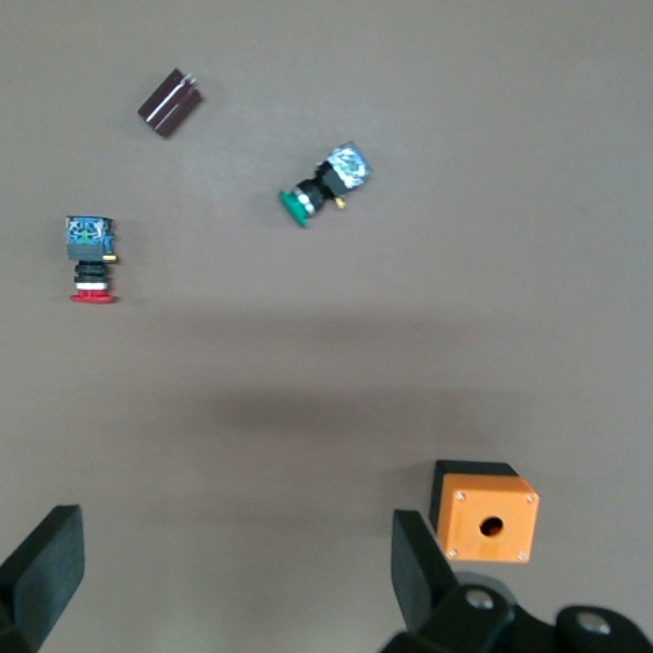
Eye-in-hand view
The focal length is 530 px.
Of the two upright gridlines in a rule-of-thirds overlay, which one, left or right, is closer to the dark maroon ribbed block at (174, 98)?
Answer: left
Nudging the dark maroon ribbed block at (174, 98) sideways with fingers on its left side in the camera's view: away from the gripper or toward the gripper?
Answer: toward the gripper
